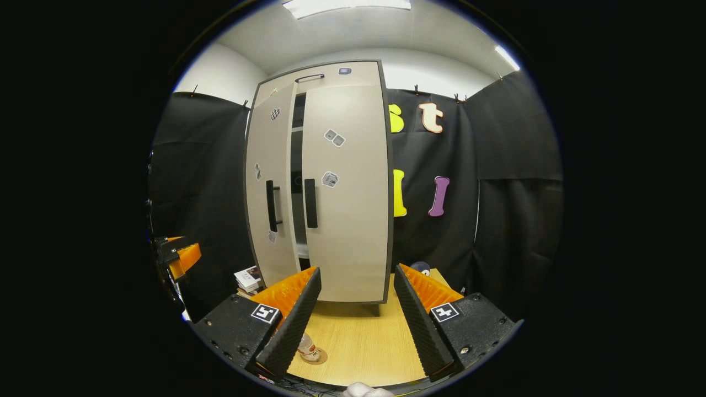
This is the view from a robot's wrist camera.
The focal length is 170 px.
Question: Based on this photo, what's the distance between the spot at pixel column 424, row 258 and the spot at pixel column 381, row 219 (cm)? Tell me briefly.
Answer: Around 74.9 centimetres, point to point.

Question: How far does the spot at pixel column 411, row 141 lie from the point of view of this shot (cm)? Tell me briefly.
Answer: The camera is 86.7 centimetres from the spot at pixel column 411, row 141.

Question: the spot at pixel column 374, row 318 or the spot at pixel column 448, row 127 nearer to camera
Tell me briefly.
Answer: The spot at pixel column 374, row 318, I think.

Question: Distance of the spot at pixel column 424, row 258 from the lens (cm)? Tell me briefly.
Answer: Roughly 99.8 centimetres from the viewpoint.

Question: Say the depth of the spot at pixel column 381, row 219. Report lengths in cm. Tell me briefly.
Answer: Somewhere near 45.3 centimetres.

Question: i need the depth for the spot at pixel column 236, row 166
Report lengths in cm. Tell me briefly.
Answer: About 87.4 centimetres.

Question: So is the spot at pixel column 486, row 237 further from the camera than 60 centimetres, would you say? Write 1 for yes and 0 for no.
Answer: 1

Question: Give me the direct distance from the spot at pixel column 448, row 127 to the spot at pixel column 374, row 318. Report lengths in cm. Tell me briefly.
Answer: My estimate is 125.9 centimetres.

